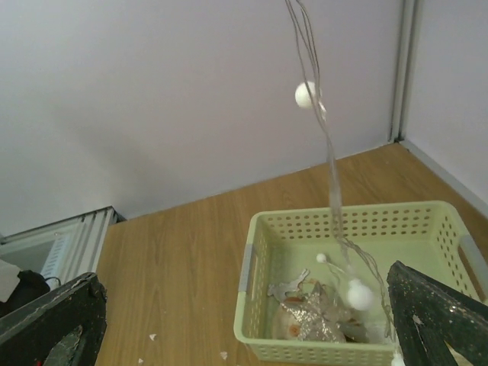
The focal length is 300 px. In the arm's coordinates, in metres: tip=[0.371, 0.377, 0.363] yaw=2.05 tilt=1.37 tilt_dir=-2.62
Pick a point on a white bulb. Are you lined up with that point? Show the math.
White bulb: pixel (360, 293)
Going straight down, the gripper lands: below the picture
Error right in the picture ~ 0.102 m
Error up in the picture ~ 0.179 m
Picture right, in the arm's axes = (cos(yaw), sin(yaw)) = (cos(2.05), sin(2.05)) = (-0.461, 0.887)
Picture up, in the arm's axes = (-sin(yaw), cos(yaw)) = (-0.887, -0.461)
Move = error right * picture right + error up * picture up = 0.102 * (-0.461, 0.887) + 0.179 * (-0.887, -0.461) = (-0.206, 0.008) m
Goal = tip + move = (0.371, 0.377) + (-0.206, 0.008) = (0.165, 0.385) m
Distance to move = sqrt((-0.206)**2 + 0.008**2) = 0.206 m
Lined up (within 0.02 m)? 0.206 >= 0.02, so no
